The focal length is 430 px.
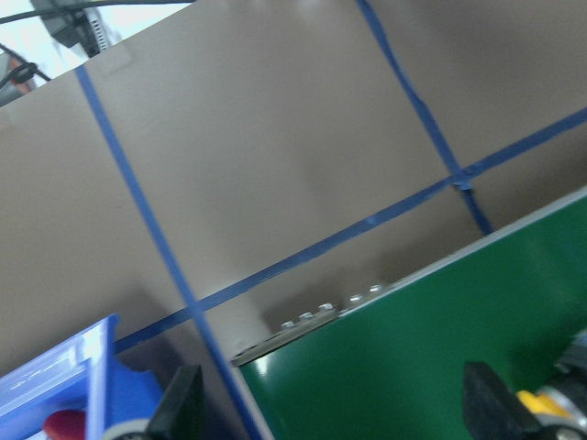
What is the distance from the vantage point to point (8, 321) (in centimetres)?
38.1

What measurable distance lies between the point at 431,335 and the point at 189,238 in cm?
21.2

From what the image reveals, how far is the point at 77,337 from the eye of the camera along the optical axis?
0.332 m

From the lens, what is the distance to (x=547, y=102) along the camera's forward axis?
35.4cm

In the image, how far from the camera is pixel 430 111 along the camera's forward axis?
1.187ft

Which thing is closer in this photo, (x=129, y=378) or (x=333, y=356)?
(x=333, y=356)

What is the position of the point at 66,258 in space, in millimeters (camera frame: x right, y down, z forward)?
(-207, 32, 377)

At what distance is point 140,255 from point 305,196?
15.3cm

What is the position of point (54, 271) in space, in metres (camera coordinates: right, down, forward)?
(-0.218, 0.045, 0.378)

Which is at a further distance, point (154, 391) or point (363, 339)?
point (154, 391)

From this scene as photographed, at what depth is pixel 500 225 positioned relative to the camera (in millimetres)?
346

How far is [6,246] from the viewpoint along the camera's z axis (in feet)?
1.254

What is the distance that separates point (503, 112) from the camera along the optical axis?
1.168 ft

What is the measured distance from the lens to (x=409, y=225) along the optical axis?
0.354 metres

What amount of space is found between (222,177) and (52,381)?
0.202 meters

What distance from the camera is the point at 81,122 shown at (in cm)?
38.1

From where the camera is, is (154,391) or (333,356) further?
(154,391)

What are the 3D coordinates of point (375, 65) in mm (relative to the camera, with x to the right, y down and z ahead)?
(64, -135, 369)

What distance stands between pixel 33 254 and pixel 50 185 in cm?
6.3

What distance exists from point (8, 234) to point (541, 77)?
483mm

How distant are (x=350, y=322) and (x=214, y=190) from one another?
16.4 centimetres
